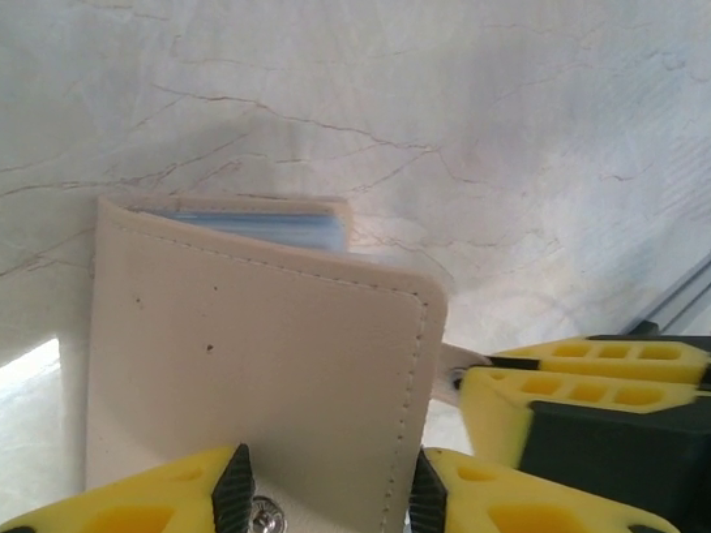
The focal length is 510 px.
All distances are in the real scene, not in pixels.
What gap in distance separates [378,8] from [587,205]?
0.602 feet

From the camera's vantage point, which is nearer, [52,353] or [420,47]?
[52,353]

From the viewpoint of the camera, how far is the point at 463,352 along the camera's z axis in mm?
171

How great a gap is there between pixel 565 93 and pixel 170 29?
189 mm

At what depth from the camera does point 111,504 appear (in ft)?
0.215

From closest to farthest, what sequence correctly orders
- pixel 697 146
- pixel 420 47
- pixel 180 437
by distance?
pixel 180 437
pixel 420 47
pixel 697 146

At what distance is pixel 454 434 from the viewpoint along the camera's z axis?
0.815 feet

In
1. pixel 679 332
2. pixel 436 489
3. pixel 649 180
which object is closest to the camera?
pixel 436 489

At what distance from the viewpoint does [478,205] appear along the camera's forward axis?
21.4cm

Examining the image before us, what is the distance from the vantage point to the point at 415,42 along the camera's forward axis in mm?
168

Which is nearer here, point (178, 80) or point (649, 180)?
point (178, 80)

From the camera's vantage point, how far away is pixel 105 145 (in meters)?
0.110

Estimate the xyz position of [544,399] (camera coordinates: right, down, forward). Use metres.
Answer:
(0.048, 0.034, 0.133)

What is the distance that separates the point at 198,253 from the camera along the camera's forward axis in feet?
0.302

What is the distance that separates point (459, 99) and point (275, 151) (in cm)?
8.3

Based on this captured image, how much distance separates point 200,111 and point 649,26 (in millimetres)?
266

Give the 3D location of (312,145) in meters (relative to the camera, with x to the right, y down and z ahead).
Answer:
(-0.013, -0.035, 0.149)

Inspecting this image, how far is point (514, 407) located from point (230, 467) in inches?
3.16

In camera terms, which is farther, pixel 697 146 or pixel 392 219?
pixel 697 146

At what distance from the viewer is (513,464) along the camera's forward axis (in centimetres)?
13.2

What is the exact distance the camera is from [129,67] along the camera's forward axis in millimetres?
110

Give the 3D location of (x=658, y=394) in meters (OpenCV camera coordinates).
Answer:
(0.074, 0.031, 0.128)

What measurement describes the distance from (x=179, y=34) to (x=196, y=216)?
43 millimetres
